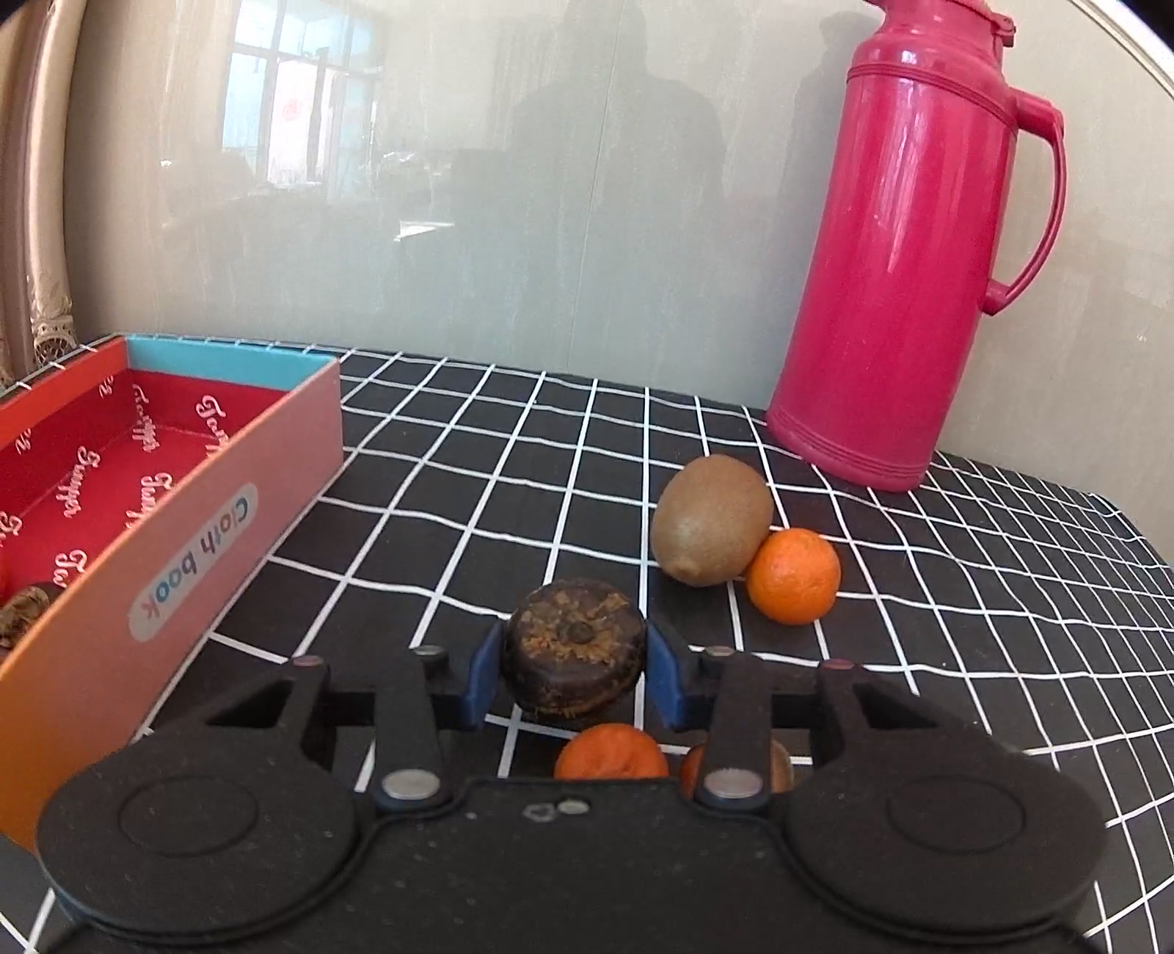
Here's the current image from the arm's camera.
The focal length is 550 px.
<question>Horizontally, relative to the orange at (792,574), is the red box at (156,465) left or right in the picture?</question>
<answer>left</answer>
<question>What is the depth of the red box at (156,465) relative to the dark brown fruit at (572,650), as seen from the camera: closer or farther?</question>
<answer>farther</answer>
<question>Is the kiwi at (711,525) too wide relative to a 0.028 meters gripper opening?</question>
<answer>yes</answer>
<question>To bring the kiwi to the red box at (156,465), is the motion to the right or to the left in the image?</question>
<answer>left</answer>
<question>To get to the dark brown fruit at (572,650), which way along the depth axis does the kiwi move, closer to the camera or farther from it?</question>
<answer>closer</answer>
